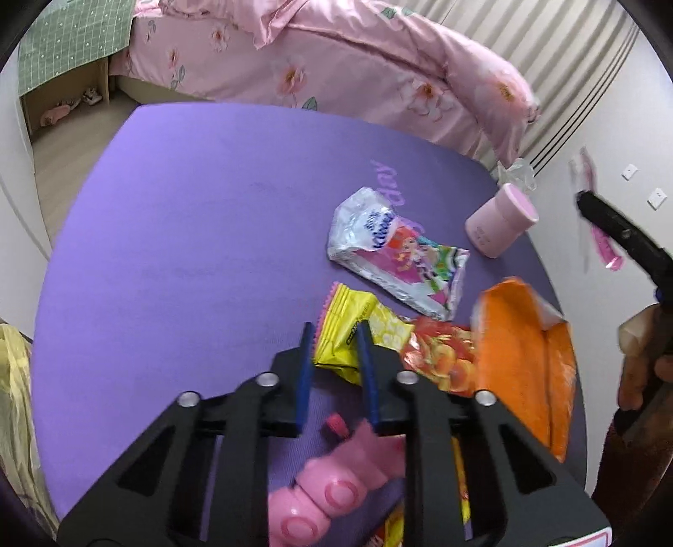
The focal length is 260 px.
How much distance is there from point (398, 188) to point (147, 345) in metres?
0.242

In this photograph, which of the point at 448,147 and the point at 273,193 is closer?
the point at 273,193

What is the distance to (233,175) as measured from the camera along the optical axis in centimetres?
18.2

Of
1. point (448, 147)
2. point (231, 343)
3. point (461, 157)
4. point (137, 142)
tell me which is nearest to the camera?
point (231, 343)

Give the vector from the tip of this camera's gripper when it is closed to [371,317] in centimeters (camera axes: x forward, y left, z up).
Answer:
(0.0, -1.9, 1.0)

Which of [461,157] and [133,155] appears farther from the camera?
[461,157]

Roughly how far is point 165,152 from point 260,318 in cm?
17.0

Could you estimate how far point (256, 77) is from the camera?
51.8 centimetres

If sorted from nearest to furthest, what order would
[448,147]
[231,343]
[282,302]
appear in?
[231,343], [282,302], [448,147]

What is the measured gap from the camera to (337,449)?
99 mm

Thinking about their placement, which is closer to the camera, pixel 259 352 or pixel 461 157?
pixel 259 352

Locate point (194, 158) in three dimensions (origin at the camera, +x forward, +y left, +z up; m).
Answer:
(0.179, 0.115, 0.092)

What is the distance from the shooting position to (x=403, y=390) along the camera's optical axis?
2.87 inches

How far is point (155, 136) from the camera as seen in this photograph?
0.584 feet

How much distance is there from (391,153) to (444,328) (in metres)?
0.216

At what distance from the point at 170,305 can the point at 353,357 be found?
101 millimetres

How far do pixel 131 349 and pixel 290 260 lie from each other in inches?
4.37

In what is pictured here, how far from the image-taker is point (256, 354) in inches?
4.98

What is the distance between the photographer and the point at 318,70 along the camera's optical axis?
0.444 m

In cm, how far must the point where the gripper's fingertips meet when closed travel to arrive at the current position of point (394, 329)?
3.2

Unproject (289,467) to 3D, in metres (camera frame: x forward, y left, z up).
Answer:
(0.100, 0.022, -0.099)

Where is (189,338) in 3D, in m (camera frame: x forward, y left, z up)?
(0.118, 0.076, -0.036)

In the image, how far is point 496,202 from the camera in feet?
0.696

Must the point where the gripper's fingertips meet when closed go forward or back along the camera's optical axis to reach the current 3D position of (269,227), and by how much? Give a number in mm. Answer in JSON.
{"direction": "forward", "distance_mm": 38}

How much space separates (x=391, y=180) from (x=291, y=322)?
17.7 centimetres

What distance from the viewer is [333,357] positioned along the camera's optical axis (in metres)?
0.113

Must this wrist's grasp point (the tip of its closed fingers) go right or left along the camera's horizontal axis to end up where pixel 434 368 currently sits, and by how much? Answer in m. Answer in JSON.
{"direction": "right", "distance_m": 0.053}
